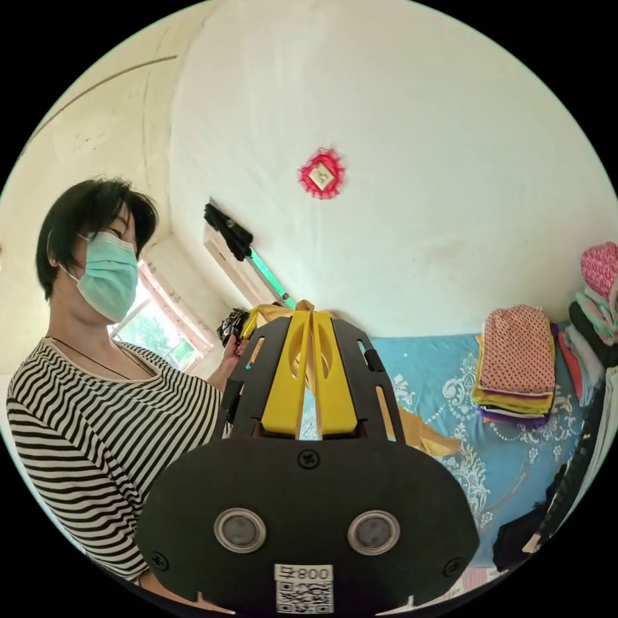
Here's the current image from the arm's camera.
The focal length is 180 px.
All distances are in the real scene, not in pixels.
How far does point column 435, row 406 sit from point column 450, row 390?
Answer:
around 11.4 centimeters
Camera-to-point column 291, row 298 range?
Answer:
around 179.0 centimeters
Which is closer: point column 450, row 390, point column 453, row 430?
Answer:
point column 453, row 430
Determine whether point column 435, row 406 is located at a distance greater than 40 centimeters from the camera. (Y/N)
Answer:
Y
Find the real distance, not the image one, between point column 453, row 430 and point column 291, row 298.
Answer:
around 161.4 centimeters
